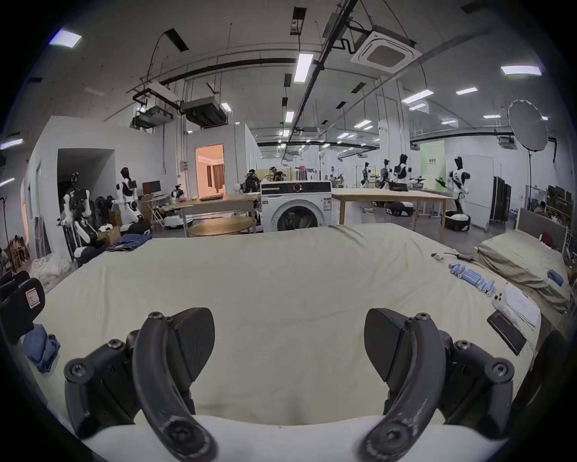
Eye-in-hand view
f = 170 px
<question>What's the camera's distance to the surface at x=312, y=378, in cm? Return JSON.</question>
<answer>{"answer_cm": 20.6}</answer>
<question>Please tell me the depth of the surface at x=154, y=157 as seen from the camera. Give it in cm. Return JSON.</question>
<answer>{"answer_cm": 423.4}</answer>
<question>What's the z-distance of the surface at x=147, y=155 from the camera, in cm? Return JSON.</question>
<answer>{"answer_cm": 393.5}</answer>
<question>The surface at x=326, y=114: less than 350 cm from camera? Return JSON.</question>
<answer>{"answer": false}</answer>
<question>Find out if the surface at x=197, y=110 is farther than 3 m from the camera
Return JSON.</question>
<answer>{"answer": true}</answer>
